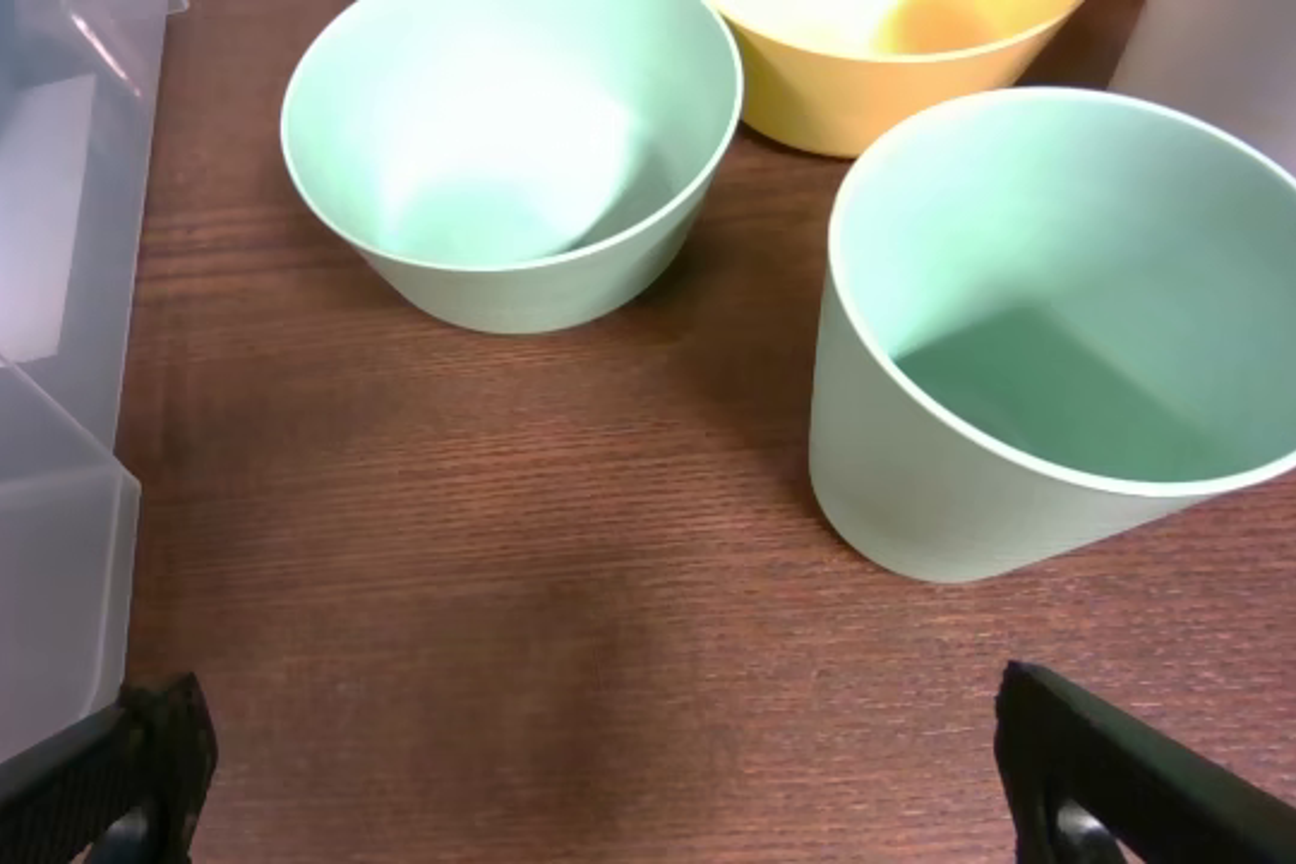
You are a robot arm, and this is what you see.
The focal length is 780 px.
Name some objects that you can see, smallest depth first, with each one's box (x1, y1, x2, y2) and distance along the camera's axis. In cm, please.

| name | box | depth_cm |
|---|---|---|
| yellow bowl | [710, 0, 1080, 156] | 20.4 |
| light green cup | [281, 0, 742, 334] | 24.7 |

